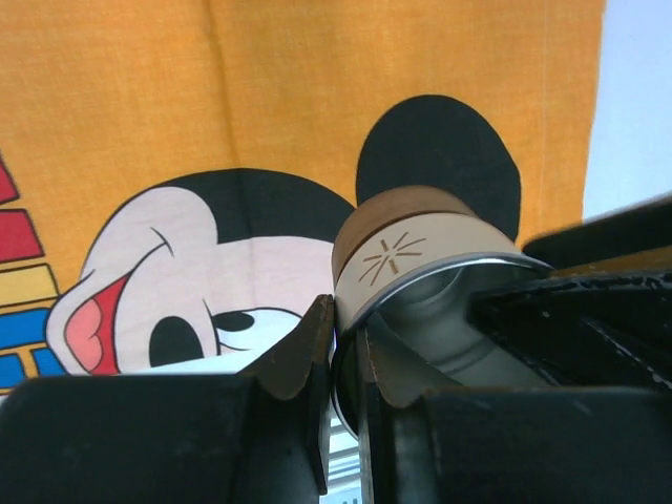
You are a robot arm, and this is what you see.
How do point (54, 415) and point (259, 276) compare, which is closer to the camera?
Point (54, 415)
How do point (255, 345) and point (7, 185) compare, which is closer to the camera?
Point (7, 185)
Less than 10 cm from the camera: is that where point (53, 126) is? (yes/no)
No
